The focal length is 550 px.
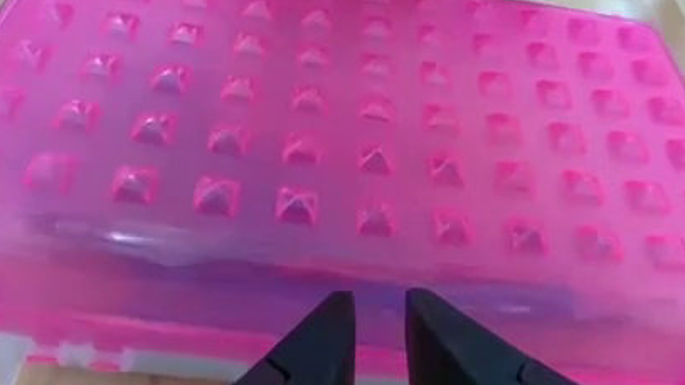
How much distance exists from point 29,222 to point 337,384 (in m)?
0.072

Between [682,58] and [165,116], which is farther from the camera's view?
[682,58]

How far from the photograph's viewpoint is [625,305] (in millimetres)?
113

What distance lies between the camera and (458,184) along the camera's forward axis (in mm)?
126

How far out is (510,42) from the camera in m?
0.164

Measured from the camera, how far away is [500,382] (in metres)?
0.067

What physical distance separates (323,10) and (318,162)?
0.058 m

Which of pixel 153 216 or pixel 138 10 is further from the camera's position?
pixel 138 10

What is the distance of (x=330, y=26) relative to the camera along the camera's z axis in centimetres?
15.6

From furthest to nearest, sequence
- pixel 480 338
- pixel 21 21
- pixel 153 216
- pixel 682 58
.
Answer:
pixel 682 58
pixel 21 21
pixel 153 216
pixel 480 338

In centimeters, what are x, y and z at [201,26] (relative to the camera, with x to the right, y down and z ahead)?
(-3.8, -4.4, 14.7)

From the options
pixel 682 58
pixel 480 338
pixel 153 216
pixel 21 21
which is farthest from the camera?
pixel 682 58

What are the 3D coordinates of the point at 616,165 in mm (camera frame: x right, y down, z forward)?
(69, -7, 138)

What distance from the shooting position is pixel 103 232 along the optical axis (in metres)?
0.105

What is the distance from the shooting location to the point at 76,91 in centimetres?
12.5

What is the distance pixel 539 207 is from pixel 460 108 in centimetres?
3.4

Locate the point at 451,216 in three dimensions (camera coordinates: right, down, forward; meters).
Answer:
(0.024, 0.005, 0.120)

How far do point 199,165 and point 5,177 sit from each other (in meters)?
0.038

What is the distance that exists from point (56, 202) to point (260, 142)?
4.4 centimetres

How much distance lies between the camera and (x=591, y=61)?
0.164 metres

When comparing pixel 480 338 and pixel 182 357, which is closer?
pixel 480 338

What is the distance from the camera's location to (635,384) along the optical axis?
12.4 cm

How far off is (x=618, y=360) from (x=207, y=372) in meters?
0.092
